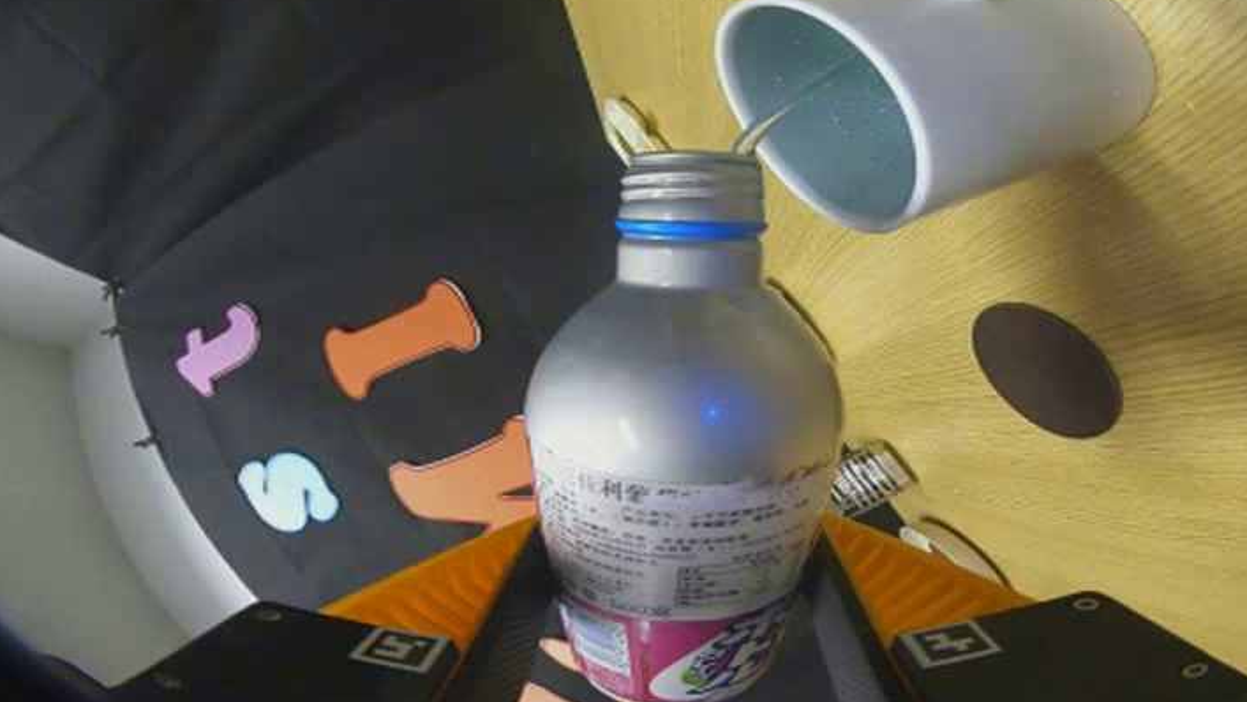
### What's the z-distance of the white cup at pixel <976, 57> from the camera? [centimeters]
7.5 cm

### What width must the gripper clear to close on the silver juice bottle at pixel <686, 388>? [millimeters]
57 mm

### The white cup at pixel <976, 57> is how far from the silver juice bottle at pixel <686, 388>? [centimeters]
8.0 cm

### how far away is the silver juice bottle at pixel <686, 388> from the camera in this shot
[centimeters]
9.0 cm

